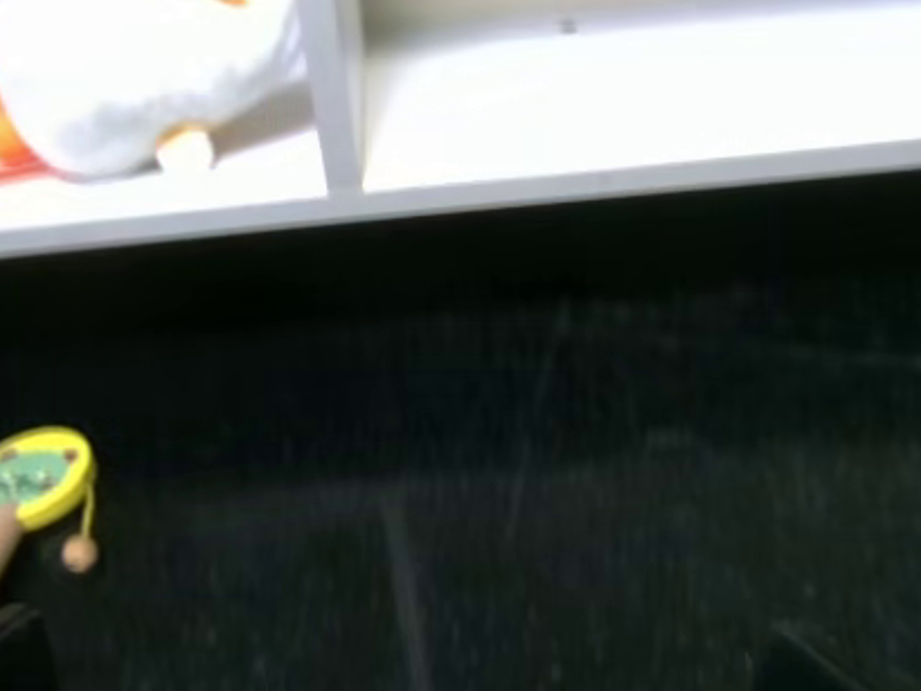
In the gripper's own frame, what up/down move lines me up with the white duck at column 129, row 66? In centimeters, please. up 5.4 cm
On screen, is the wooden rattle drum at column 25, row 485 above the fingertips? yes
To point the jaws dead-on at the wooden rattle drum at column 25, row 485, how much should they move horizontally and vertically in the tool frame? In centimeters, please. left 14.9 cm / down 9.0 cm
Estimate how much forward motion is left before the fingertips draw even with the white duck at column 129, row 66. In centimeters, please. roughly 22.1 cm
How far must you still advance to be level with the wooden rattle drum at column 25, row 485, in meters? roughly 0.158 m
